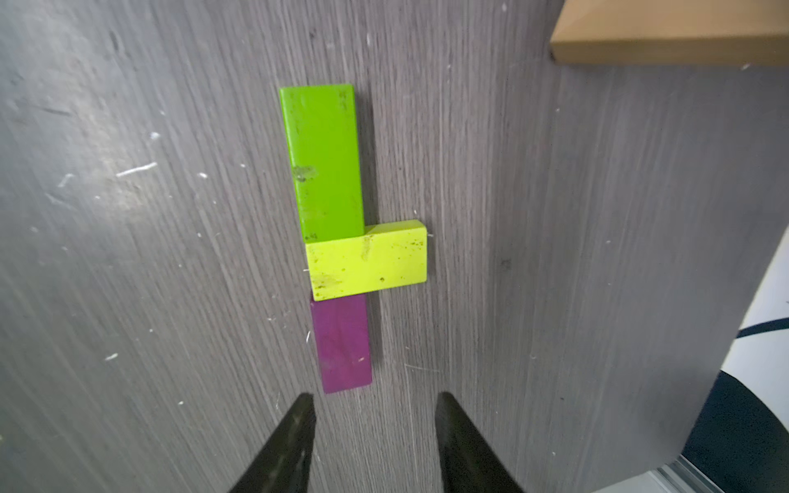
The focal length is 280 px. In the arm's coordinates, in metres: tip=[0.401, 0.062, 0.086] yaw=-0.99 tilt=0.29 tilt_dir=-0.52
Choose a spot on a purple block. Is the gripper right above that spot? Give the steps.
Purple block: at (341, 343)
Spot straight below the gripper: (356, 314)
Gap right in the picture ~ -0.009 m
Gap up in the picture ~ -0.016 m
Picture right, in the arm's axes = (cos(yaw), sin(yaw)) = (cos(-0.99), sin(-0.99)) = (0.549, -0.836)
Picture up, in the arm's axes = (-sin(yaw), cos(yaw)) = (0.836, 0.549)
Move = gap right * picture right + gap up * picture up = -0.009 * (0.549, -0.836) + (-0.016) * (0.836, 0.549) = (-0.018, -0.001) m
Target = tip + move = (0.401, 0.062) + (-0.018, -0.001) = (0.383, 0.061) m
Length of the move = sqrt((-0.018)**2 + (-0.001)**2) = 0.018 m
Lined up (within 0.02 m)? 0.018 < 0.02, so yes
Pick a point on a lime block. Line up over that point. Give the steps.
Lime block: at (367, 260)
Spot straight below the gripper: (356, 314)
Gap right in the picture ~ 0.005 m
Gap up in the picture ~ 0.030 m
Picture right, in the arm's axes = (cos(yaw), sin(yaw)) = (cos(-0.99), sin(-0.99)) = (0.549, -0.836)
Picture up, in the arm's axes = (-sin(yaw), cos(yaw)) = (0.836, 0.549)
Move = gap right * picture right + gap up * picture up = 0.005 * (0.549, -0.836) + 0.030 * (0.836, 0.549) = (0.028, 0.012) m
Target = tip + move = (0.401, 0.062) + (0.028, 0.012) = (0.429, 0.074) m
Length of the move = sqrt(0.028**2 + 0.012**2) = 0.030 m
Already lined up (within 0.02 m)? 0.030 >= 0.02, so no
